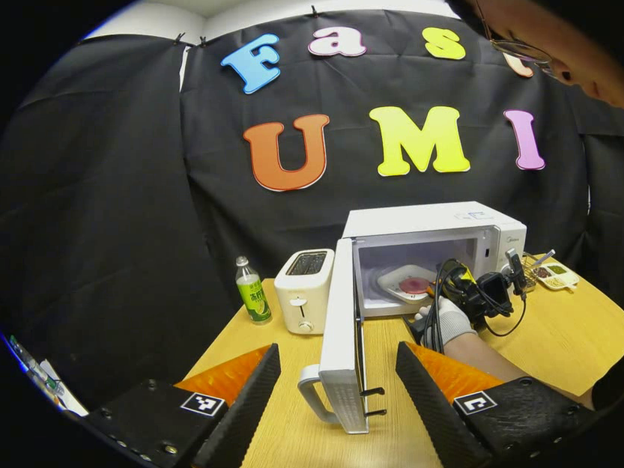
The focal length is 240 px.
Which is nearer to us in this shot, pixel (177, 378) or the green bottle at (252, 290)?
The green bottle at (252, 290)
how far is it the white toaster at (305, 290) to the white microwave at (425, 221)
About 0.311 metres
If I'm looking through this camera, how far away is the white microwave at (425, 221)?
About 0.486 metres
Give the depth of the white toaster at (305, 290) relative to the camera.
About 0.472 metres
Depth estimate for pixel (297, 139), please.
About 0.770 metres
